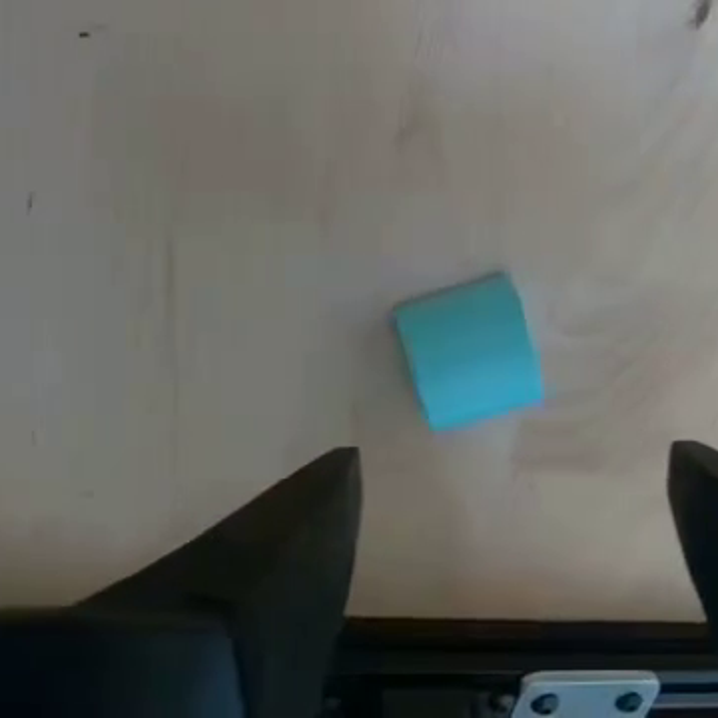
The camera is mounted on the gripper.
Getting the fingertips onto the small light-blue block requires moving 0.5cm left, 0.5cm up and 4.8cm forward.
